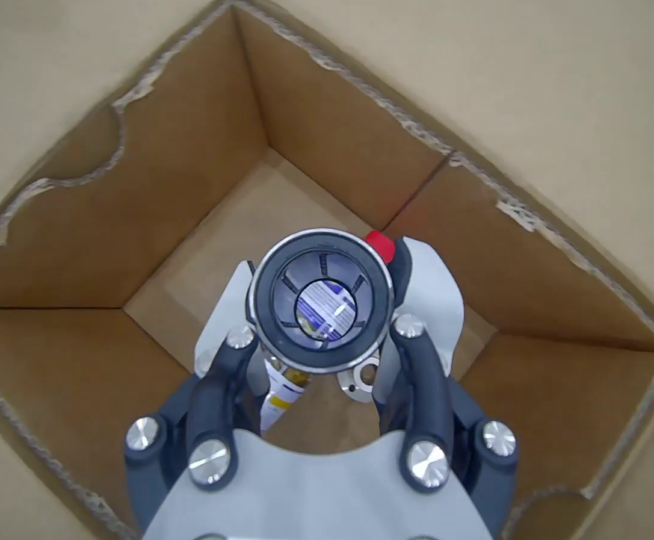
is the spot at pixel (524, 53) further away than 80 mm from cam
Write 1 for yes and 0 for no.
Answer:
1
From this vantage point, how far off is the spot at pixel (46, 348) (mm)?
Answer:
158 mm
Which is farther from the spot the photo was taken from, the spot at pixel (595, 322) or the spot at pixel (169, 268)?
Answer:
the spot at pixel (169, 268)
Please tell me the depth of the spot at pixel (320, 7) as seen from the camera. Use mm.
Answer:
133 mm
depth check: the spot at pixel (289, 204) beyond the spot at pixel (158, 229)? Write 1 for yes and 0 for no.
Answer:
1
